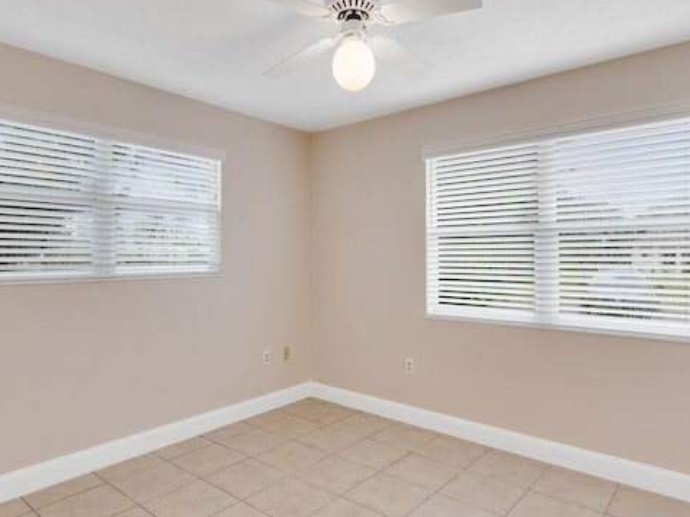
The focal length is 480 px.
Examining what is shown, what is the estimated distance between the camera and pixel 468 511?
2556 mm

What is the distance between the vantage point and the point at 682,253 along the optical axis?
2.68m

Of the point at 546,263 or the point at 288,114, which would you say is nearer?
the point at 546,263

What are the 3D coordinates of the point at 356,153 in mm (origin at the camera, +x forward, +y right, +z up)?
(4136, 99, 922)

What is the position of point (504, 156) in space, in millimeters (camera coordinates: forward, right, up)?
(3324, 1105, 715)

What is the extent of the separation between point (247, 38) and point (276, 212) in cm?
188

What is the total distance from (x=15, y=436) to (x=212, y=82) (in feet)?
7.88

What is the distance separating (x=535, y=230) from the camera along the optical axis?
3.19 meters

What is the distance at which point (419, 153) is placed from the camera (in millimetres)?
3734

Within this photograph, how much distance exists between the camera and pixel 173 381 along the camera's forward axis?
11.2ft

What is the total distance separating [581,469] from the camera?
9.83 feet

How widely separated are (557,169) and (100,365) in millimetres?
3151

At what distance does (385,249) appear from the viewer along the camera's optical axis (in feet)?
13.1

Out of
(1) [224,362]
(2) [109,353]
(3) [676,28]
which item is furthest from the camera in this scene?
(1) [224,362]

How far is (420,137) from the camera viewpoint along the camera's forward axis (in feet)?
12.2

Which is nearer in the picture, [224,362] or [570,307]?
[570,307]

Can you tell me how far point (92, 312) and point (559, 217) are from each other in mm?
3002

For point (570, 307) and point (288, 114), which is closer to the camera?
point (570, 307)

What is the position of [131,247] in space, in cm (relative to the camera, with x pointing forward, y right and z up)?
(316, -143, 8)

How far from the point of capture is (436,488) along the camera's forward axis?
280 centimetres

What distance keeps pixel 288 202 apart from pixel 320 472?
2.26 meters

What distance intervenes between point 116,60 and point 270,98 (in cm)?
106

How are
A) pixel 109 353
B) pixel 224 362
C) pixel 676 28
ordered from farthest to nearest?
1. pixel 224 362
2. pixel 109 353
3. pixel 676 28
